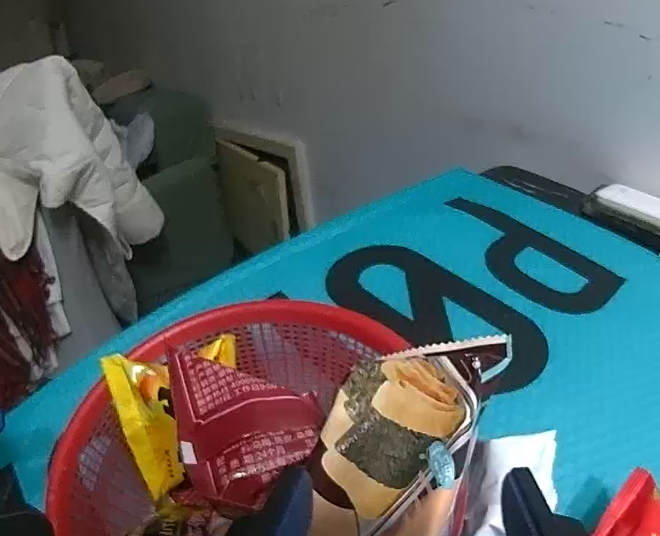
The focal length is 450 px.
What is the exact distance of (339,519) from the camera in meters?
0.118

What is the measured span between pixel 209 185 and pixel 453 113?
664mm

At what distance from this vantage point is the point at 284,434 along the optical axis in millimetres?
150

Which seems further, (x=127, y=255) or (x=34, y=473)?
(x=127, y=255)

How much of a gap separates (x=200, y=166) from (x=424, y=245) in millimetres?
799

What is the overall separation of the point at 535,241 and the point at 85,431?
34.2cm

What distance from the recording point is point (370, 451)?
13.4 centimetres

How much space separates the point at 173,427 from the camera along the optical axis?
191mm

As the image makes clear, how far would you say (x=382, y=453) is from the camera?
0.131m

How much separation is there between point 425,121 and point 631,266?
1.212ft

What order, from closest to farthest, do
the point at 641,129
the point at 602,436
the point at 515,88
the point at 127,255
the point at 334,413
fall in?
the point at 334,413 < the point at 602,436 < the point at 641,129 < the point at 515,88 < the point at 127,255

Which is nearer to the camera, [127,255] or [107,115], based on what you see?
[127,255]

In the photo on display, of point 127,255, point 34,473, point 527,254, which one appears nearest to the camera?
point 34,473

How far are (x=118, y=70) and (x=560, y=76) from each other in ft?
6.019

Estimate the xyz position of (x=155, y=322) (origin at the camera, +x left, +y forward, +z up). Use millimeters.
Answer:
(127, 311, -34)

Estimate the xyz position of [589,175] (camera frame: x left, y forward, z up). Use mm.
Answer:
(-276, 435, 114)

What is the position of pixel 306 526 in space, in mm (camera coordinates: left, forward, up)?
(8, 100, -64)

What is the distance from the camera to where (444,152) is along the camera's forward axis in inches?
23.43

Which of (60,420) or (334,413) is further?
(60,420)

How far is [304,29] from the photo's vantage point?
0.708 metres

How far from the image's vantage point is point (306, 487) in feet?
0.350

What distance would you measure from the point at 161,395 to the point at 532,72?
47.5 centimetres

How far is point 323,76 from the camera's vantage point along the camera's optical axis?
725mm
